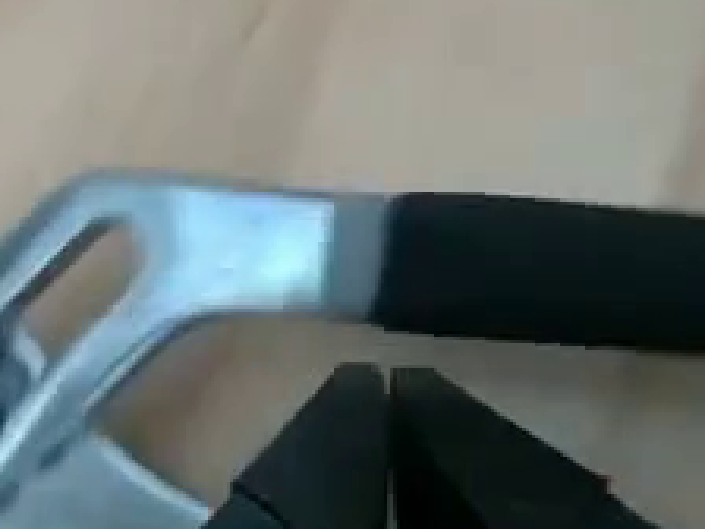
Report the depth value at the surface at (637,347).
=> 103 millimetres
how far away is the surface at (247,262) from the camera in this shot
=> 107 millimetres
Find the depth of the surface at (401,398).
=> 97 millimetres
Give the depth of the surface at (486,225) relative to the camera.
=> 104 millimetres
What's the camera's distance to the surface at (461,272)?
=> 103 millimetres
